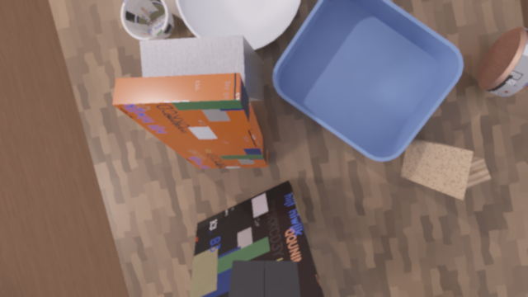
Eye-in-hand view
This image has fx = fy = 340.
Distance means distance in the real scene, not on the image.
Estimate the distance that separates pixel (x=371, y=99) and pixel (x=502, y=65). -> 16 cm.
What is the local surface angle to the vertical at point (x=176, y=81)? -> 67 degrees.
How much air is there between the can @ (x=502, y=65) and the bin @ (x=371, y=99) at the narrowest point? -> 4 cm.
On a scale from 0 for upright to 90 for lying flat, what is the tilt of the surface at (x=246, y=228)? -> 25 degrees.
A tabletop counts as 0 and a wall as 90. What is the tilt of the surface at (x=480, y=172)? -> 0 degrees.
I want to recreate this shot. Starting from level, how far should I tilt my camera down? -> 81 degrees.
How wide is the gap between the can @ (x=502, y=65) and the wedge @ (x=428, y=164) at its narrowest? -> 9 cm.
